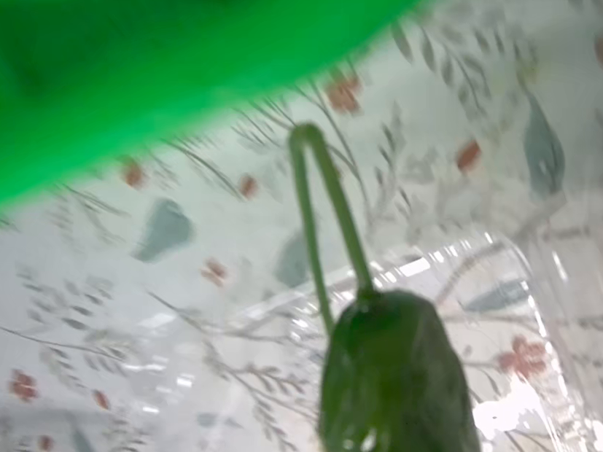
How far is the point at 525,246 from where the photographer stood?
15.1 centimetres

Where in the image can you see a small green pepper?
(402,410)

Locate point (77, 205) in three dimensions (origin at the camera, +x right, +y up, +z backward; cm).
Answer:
(-8.9, 0.7, -24.3)

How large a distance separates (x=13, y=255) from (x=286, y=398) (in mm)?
144

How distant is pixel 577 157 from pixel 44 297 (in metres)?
0.240

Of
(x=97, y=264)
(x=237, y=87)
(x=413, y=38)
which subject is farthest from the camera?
(x=97, y=264)

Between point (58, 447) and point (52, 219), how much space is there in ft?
0.361

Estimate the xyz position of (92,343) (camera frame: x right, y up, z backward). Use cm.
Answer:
(-9.0, -5.1, -25.5)

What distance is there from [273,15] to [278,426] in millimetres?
174

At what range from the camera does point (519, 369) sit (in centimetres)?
15.8

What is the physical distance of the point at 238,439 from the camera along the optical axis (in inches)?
8.86

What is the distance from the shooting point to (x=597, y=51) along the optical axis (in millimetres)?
132

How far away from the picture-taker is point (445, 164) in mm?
160

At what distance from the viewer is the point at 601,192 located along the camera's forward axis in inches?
5.36

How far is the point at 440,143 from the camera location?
0.160m

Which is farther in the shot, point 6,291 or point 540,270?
point 6,291

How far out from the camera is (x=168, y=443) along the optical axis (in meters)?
0.245
